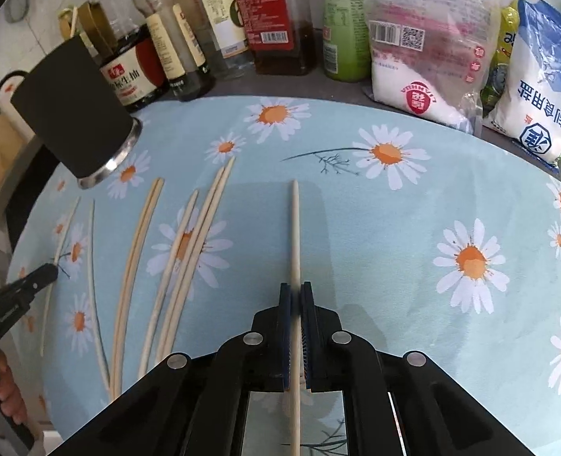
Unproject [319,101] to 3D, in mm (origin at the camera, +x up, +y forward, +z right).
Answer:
(116, 201, 35)

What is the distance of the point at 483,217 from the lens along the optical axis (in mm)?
125

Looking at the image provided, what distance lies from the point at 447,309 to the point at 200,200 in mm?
179

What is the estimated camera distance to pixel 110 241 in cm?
17.7

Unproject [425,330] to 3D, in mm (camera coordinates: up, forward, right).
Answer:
(-55, 106, 77)

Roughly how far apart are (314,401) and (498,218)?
0.168 metres

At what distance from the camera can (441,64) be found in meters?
0.125

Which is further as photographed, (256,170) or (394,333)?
(256,170)

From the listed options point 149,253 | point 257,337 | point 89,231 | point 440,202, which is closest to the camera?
point 257,337

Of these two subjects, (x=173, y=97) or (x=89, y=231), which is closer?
(x=89, y=231)

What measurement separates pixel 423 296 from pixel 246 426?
121 millimetres

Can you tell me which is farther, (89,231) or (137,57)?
(137,57)

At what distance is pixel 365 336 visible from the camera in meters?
0.112

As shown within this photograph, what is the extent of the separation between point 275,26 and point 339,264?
0.235m

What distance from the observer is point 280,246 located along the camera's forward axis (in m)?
0.146

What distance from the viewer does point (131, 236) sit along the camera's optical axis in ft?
0.572

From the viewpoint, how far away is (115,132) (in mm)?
217

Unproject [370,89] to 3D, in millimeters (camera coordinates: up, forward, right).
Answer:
(135, 199, 86)

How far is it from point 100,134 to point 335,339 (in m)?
0.286

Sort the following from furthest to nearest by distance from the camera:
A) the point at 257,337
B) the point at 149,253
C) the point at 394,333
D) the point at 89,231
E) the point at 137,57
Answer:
1. the point at 137,57
2. the point at 89,231
3. the point at 149,253
4. the point at 394,333
5. the point at 257,337

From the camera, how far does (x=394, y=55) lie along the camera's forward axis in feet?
0.474

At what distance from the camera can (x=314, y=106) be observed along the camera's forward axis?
0.654ft

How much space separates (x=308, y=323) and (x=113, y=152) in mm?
274
